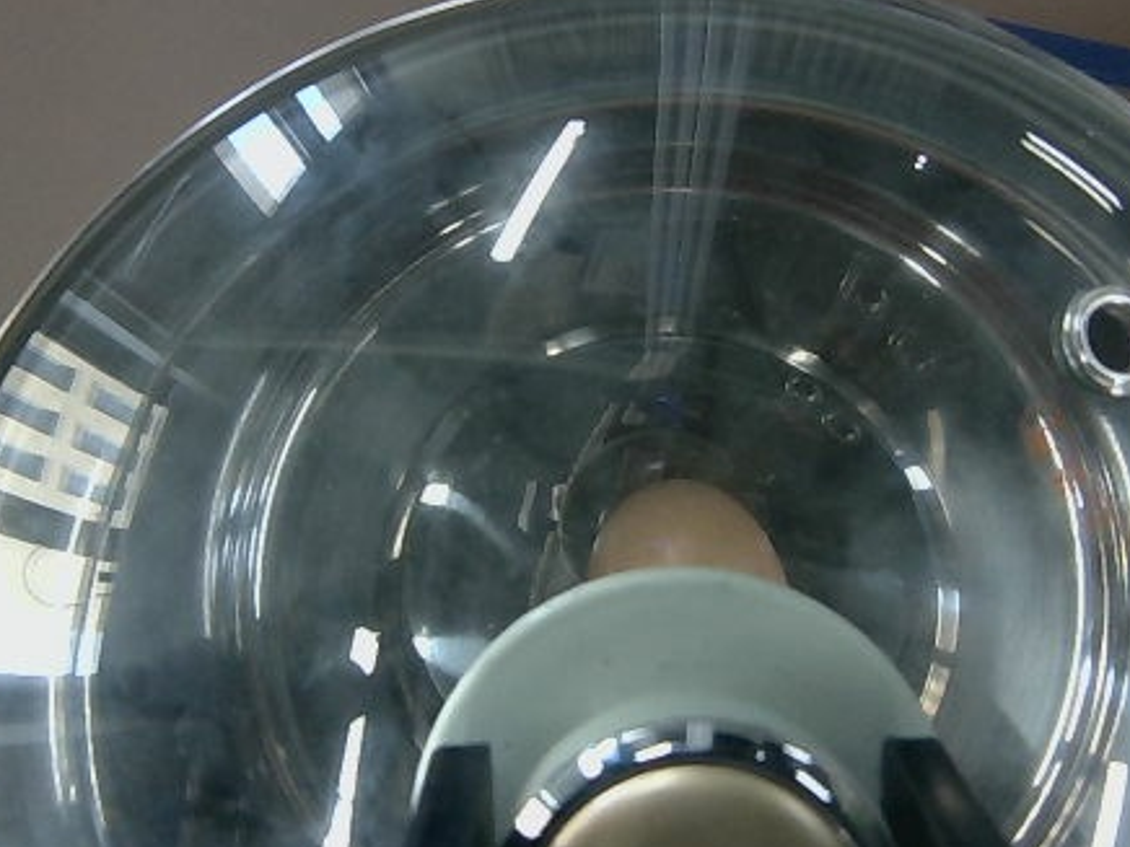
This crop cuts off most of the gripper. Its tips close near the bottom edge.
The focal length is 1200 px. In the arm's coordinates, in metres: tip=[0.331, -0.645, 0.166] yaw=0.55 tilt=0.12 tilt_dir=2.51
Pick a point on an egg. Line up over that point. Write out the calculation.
Egg: at (680, 529)
Going straight down, the gripper lands at: (685, 807)
Gap right in the image ~ 0.002 m
Gap up in the image ~ 0.025 m
Image right, in the arm's axes = (cos(yaw), sin(yaw)) = (cos(0.55), sin(0.55)) = (0.853, 0.523)
Image up, in the arm's axes = (-sin(yaw), cos(yaw)) = (-0.523, 0.853)
Move = gap right * image right + gap up * image up = 0.002 * (0.853, 0.523) + 0.025 * (-0.523, 0.853) = (-0.011, 0.022) m
Target = tip + move = (0.331, -0.645) + (-0.011, 0.022) = (0.320, -0.623) m
Length of the move = sqrt((-0.011)**2 + 0.022**2) = 0.025 m
Lined up to begin with (within 0.02 m)? 0.025 >= 0.02, so no
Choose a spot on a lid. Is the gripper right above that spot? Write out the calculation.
Lid: at (353, 418)
Going straight down, the gripper lands at: (685, 807)
Gap right in the image ~ -0.068 m
Gap up in the image ~ 0.050 m
Image right, in the arm's axes = (cos(yaw), sin(yaw)) = (cos(0.55), sin(0.55)) = (0.853, 0.523)
Image up, in the arm's axes = (-sin(yaw), cos(yaw)) = (-0.523, 0.853)
Move = gap right * image right + gap up * image up = -0.068 * (0.853, 0.523) + 0.050 * (-0.523, 0.853) = (-0.084, 0.007) m
Target = tip + move = (0.331, -0.645) + (-0.084, 0.007) = (0.247, -0.638) m
Length of the move = sqrt((-0.084)**2 + 0.007**2) = 0.084 m
Lined up (within 0.02 m)? 0.084 >= 0.02, so no
